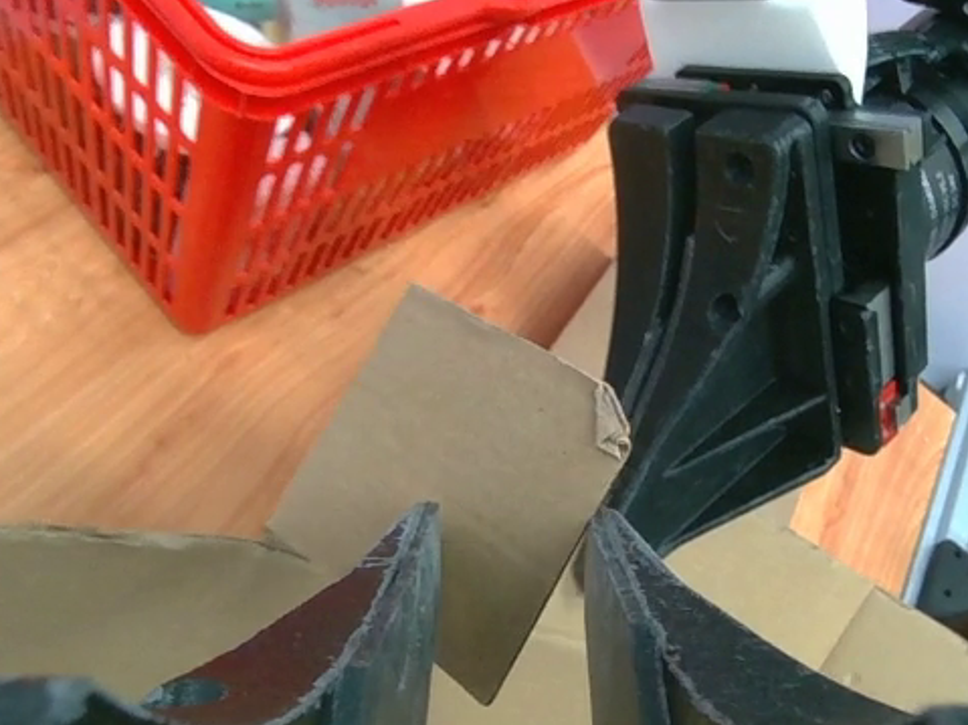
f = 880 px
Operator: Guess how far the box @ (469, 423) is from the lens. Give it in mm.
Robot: 164
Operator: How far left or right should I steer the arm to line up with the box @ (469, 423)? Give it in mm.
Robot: 8 to the left
